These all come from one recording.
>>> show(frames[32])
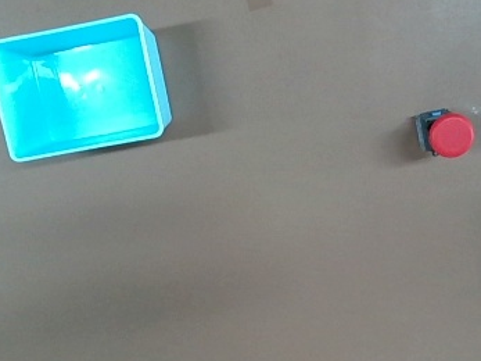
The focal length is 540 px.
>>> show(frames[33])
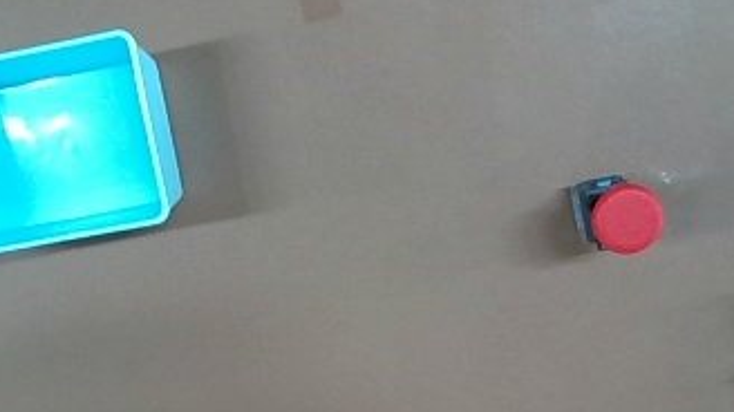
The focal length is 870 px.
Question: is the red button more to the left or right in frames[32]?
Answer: right

